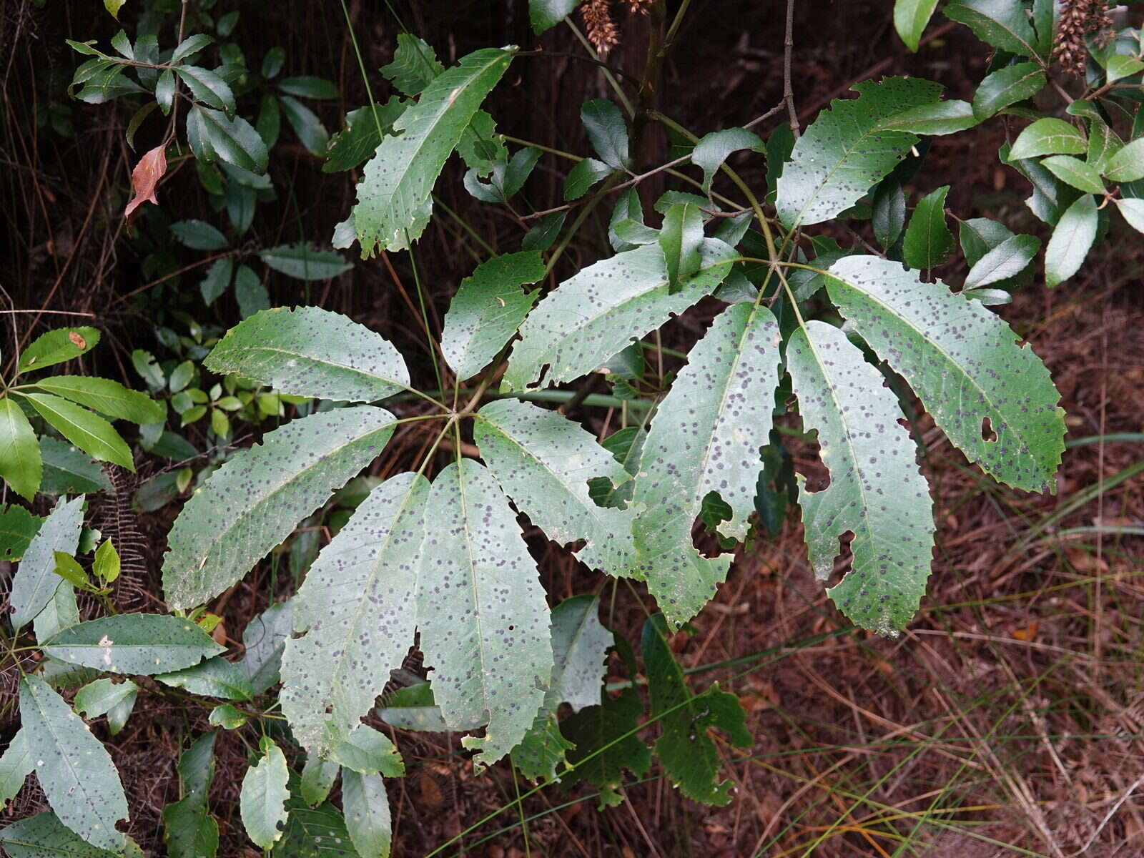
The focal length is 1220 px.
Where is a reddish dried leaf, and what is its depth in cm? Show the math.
Location: (146, 177)
Endpoints: (129, 217), (161, 146)
Apparent size = √((161 - 129)² + (217 - 146)²) = 78 px
Real size ≈ 4.2 cm
Depth = focal length × real size / apparent size = 1220 × 4.2 / 78 = 65.7 cm
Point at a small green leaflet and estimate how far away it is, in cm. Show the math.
Location: (706, 457)
Endpoints: (661, 608), (749, 306)
Apparent size = √((749 - 661)² + (608 - 306)²) = 315 px
Real size ≈ 13.3 cm
Depth = focal length × real size / apparent size = 1220 × 13.3 / 315 = 51.5 cm
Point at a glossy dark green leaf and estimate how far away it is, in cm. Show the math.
Location: (689, 722)
Endpoints: (650, 619), (721, 804)
Apparent size = √((721 - 650)² + (804 - 619)²) = 198 px
Real size ≈ 12.1 cm
Depth = focal length × real size / apparent size = 1220 × 12.1 / 198 = 74.6 cm
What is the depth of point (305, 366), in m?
0.58
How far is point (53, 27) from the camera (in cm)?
79.1
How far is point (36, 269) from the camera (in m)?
0.84
